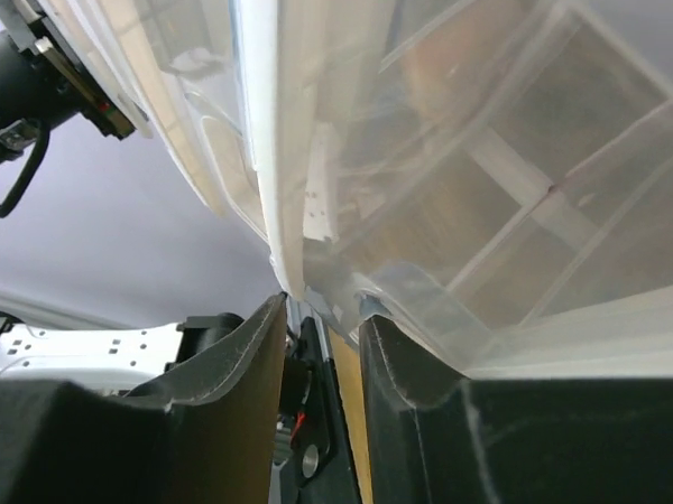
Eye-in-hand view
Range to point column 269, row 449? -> 10.6 cm
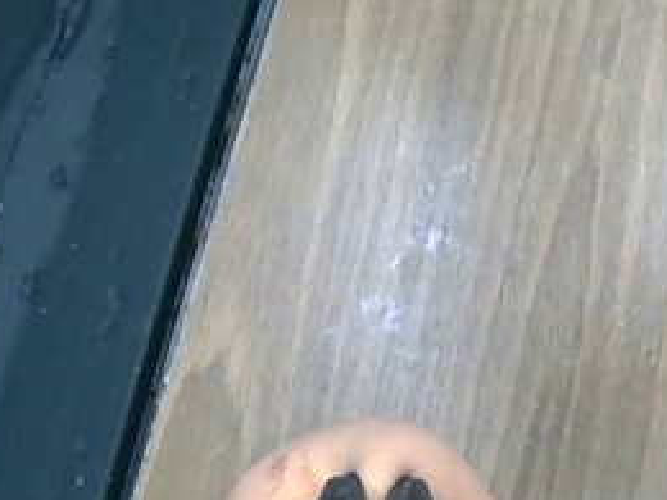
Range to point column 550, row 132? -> 30.2 cm
